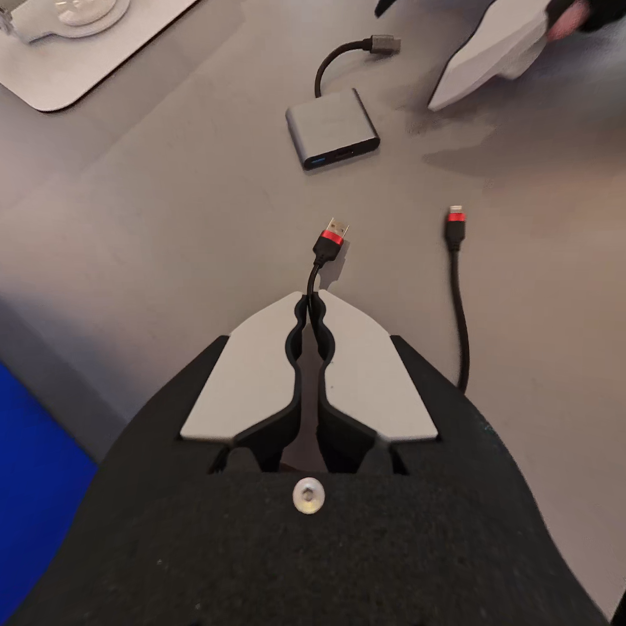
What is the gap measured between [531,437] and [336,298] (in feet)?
0.419

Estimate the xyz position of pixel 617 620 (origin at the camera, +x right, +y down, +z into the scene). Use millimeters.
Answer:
(146, 148, 126)

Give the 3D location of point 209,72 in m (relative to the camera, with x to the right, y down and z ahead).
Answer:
(-0.092, -0.215, 0.234)

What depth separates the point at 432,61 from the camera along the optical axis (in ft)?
0.704

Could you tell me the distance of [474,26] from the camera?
8.68 inches

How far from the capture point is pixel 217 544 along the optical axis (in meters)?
0.043

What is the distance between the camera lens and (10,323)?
0.598ft

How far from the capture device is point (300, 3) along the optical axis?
0.249 metres

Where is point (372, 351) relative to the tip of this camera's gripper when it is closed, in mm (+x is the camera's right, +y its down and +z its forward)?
(21, 22, -55)

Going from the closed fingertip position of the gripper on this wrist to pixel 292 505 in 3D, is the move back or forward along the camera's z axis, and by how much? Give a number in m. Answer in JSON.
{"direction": "back", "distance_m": 0.095}

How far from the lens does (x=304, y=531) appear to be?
0.045m

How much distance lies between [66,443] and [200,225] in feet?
0.509

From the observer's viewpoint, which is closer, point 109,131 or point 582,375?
point 582,375

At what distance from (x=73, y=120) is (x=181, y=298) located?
8.22 inches

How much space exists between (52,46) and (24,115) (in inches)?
3.28

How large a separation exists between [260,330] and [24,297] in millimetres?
207

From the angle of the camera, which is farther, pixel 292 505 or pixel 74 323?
pixel 74 323

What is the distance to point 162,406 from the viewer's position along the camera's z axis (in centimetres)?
7.0

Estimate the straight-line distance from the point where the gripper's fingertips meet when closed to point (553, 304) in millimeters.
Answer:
143

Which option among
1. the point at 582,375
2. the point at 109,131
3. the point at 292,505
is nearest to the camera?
the point at 292,505

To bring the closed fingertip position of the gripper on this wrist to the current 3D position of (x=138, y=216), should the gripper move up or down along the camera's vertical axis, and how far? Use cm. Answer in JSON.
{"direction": "up", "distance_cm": 6.3}

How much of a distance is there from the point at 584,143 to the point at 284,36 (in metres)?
0.258

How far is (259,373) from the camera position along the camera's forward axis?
80 mm

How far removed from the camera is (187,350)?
0.167 metres

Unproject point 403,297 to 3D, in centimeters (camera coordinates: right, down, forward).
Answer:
(5.7, -0.9, 16.4)

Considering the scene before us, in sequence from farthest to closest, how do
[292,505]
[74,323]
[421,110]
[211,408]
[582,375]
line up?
[421,110]
[74,323]
[582,375]
[211,408]
[292,505]

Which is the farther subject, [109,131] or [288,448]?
[109,131]
